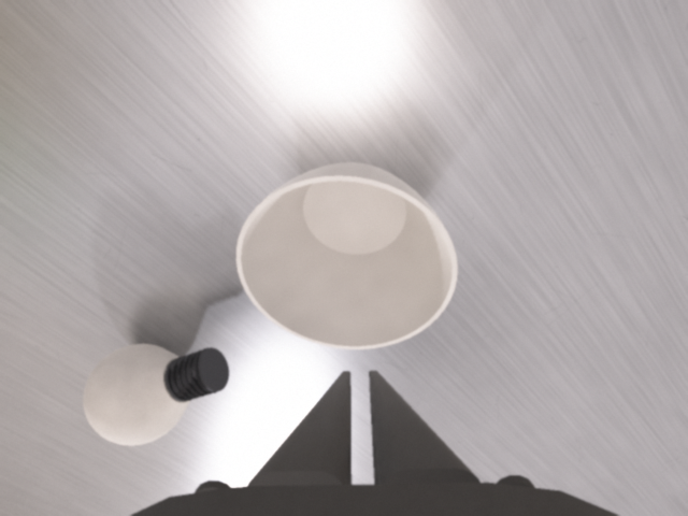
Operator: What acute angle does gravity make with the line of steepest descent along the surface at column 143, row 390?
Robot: 39°
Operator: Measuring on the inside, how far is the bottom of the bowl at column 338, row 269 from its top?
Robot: 4.6 centimeters
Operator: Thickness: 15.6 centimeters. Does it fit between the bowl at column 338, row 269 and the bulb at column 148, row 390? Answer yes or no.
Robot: no
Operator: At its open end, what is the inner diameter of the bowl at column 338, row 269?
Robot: 8.5 centimeters
